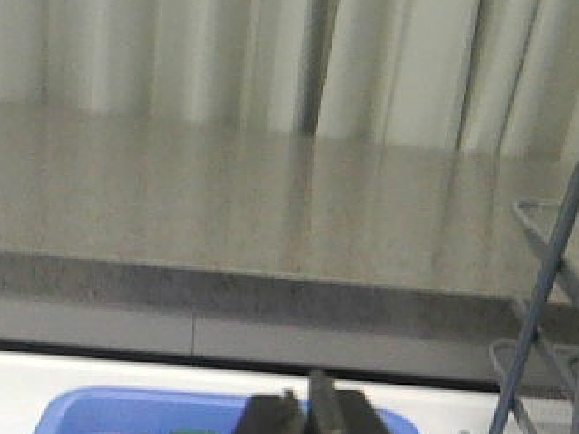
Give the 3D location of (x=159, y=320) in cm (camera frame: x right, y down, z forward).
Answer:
(-11.0, 8.7, 73.0)

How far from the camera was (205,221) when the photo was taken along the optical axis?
0.83m

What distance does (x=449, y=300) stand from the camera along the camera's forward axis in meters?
0.72

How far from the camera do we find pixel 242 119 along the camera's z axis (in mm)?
1278

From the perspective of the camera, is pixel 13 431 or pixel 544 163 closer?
pixel 13 431

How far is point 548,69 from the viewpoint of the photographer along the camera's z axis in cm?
123.7

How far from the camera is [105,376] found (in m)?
0.71

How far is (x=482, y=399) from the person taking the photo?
2.416 feet

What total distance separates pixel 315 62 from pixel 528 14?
303 mm

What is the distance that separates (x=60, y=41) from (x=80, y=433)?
0.77 m

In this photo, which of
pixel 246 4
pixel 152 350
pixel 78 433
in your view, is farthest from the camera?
pixel 246 4

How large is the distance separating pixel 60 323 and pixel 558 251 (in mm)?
422

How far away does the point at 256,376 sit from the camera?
0.73 metres

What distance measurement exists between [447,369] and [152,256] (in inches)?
10.75

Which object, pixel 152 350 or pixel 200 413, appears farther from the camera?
pixel 152 350

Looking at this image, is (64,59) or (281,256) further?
(64,59)

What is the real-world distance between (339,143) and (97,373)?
2.028ft

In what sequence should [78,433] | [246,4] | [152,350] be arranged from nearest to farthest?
[78,433] → [152,350] → [246,4]

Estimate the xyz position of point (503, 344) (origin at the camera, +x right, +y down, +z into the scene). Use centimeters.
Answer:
(17.0, 10.1, 67.9)

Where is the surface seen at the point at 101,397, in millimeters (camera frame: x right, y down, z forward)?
(-135, 130, 619)

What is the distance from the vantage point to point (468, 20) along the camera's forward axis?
1217 millimetres

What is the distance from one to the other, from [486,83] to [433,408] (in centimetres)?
65.1

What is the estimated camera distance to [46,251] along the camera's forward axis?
2.330 ft
